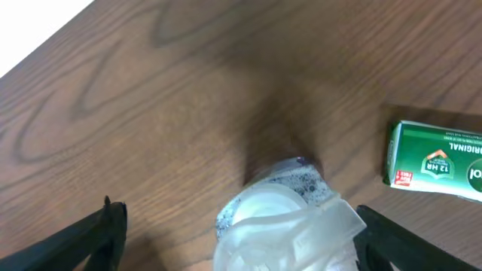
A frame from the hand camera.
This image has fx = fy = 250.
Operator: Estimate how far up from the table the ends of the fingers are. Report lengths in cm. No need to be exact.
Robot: 15 centimeters.
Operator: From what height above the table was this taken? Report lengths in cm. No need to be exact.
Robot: 25 centimeters.
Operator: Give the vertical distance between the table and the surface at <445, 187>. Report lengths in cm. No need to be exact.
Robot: 3 centimeters.
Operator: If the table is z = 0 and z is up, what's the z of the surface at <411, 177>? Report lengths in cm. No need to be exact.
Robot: 3 centimeters.
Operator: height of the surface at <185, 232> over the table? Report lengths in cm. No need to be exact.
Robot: 0 centimeters.
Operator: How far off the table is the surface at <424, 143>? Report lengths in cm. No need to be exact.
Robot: 3 centimeters.
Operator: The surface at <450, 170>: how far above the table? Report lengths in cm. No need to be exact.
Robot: 3 centimeters.
